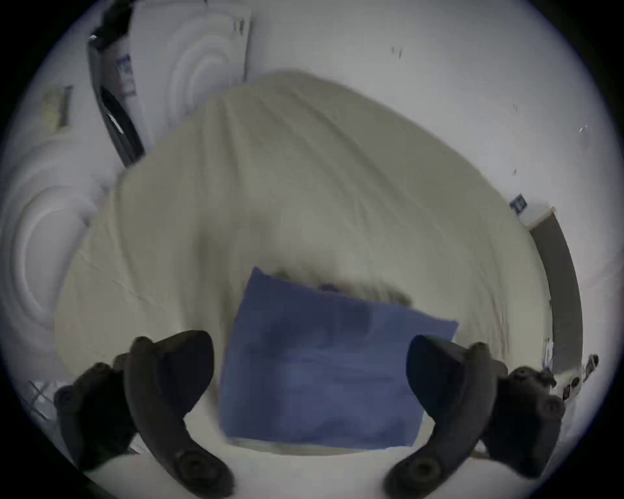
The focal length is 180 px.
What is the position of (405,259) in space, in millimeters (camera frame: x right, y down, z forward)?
(129, 13, 237)

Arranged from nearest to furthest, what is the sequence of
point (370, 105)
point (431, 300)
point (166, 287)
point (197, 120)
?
point (166, 287) → point (431, 300) → point (197, 120) → point (370, 105)

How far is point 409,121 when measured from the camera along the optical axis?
606 mm

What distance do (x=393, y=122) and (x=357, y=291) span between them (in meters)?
0.623

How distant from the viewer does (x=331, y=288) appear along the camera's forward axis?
19.7 cm

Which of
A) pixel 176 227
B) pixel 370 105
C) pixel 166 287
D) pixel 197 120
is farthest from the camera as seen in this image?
pixel 370 105

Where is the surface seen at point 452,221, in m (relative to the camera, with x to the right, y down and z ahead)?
(0.293, -0.061, 0.312)

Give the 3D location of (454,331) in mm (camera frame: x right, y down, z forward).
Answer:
(218, 125, 210)

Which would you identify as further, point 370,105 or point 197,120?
point 370,105

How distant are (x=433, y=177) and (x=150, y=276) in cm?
57.2

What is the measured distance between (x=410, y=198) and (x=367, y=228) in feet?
0.453

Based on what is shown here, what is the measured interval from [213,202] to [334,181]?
0.177m

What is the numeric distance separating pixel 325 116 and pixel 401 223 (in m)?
0.322

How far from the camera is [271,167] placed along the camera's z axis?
10.00 inches

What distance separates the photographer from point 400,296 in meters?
0.211

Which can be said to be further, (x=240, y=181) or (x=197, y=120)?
(x=197, y=120)

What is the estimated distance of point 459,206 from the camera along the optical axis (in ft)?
1.160

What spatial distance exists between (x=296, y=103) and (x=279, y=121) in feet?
0.439

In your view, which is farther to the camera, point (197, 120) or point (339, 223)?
point (197, 120)

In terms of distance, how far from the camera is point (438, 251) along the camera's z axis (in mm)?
262

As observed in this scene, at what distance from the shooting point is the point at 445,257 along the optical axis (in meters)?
0.261

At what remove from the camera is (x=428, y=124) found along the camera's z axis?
2.081 feet

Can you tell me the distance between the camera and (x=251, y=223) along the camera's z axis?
0.208m
